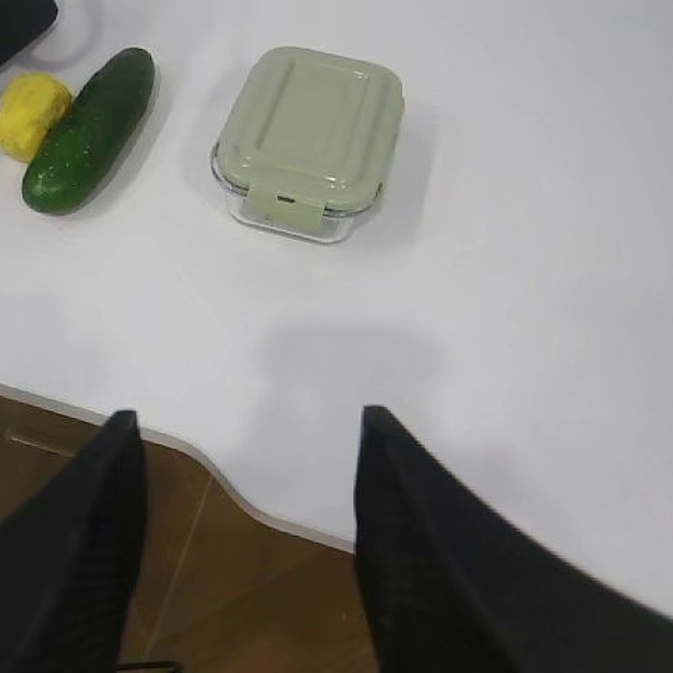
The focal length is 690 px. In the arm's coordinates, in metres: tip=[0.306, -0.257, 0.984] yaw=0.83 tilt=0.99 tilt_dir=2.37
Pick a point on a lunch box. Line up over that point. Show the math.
Lunch box: at (311, 139)
Going straight down, the gripper lands at: (214, 643)
Error right in the image ≈ 0.057 m
Error up in the image ≈ 0.280 m
Image right, in the arm's axes = (cos(yaw), sin(yaw)) = (cos(0.83), sin(0.83)) = (0.675, 0.738)
Image up, in the arm's axes = (-sin(yaw), cos(yaw)) = (-0.738, 0.675)
Move = error right · image right + error up · image up = 0.057 · (0.675, 0.738) + 0.280 · (-0.738, 0.675) = (-0.168, 0.231) m
Target = tip + move = (0.306, -0.257) + (-0.168, 0.231) = (0.138, -0.026) m
Distance to move = √((-0.168)² + 0.231²) = 0.286 m
Lined up before the move (within 0.02 m)? 0.286 ≥ 0.02, so no
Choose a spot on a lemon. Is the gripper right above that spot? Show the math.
Lemon: at (31, 115)
Going straight down, the gripper lands at: (214, 643)
Error right in the image ≈ -0.126 m
Error up in the image ≈ 0.312 m
Image right, in the arm's axes = (cos(yaw), sin(yaw)) = (cos(0.83), sin(0.83)) = (0.675, 0.738)
Image up, in the arm's axes = (-sin(yaw), cos(yaw)) = (-0.738, 0.675)
Move = error right · image right + error up · image up = -0.126 · (0.675, 0.738) + 0.312 · (-0.738, 0.675) = (-0.315, 0.118) m
Target = tip + move = (0.306, -0.257) + (-0.315, 0.118) = (-0.009, -0.139) m
Distance to move = √((-0.315)² + 0.118²) = 0.336 m
Lined up (within 0.02 m)? 0.336 ≥ 0.02, so no
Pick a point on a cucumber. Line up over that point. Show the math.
Cucumber: at (89, 129)
Going straight down, the gripper lands at: (214, 643)
Error right in the image ≈ -0.087 m
Error up in the image ≈ 0.301 m
Image right, in the arm's axes = (cos(yaw), sin(yaw)) = (cos(0.83), sin(0.83)) = (0.675, 0.738)
Image up, in the arm's axes = (-sin(yaw), cos(yaw)) = (-0.738, 0.675)
Move = error right · image right + error up · image up = -0.087 · (0.675, 0.738) + 0.301 · (-0.738, 0.675) = (-0.281, 0.139) m
Target = tip + move = (0.306, -0.257) + (-0.281, 0.139) = (0.025, -0.118) m
Distance to move = √((-0.281)² + 0.139²) = 0.313 m
Lined up before the move (within 0.02 m)? 0.313 ≥ 0.02, so no
